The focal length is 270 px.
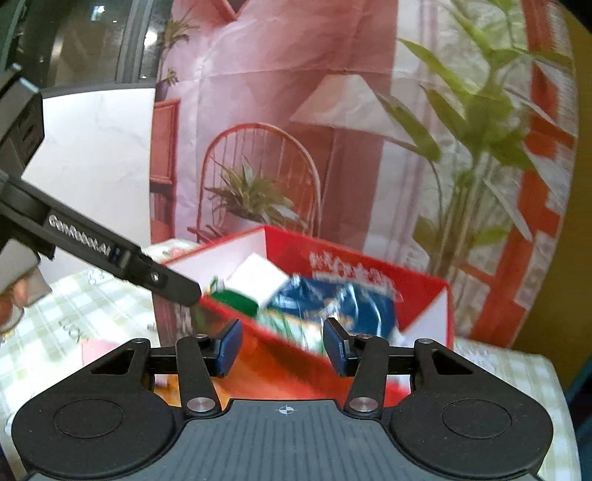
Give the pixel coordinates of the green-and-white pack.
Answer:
(240, 299)

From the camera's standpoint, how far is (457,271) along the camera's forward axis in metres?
0.46

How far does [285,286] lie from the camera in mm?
362

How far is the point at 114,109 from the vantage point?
89.0 cm

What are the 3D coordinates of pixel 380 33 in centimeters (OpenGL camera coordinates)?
(20.3, 46.3, -40.3)

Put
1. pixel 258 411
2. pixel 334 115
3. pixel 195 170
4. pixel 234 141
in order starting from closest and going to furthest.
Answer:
pixel 258 411 < pixel 334 115 < pixel 234 141 < pixel 195 170

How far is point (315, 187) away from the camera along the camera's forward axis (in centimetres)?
60.3

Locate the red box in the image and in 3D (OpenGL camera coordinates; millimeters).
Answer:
(369, 265), at (126, -11, -385)

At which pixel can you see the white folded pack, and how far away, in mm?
(259, 278), 371 mm

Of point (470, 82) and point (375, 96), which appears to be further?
point (375, 96)

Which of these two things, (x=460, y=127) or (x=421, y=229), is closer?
(x=460, y=127)

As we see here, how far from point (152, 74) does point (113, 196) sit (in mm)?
647

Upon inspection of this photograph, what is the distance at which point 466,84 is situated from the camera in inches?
13.76

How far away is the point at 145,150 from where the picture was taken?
3.368 feet

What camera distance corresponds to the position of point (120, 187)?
3.363 feet

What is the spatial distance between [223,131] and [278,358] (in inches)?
26.91

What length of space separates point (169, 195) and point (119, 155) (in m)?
0.35

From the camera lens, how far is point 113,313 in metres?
0.39

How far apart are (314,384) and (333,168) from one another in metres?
0.48

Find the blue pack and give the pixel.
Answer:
(332, 299)

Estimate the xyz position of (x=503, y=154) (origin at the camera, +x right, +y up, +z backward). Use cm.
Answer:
(40.0, 18.6, -35.3)
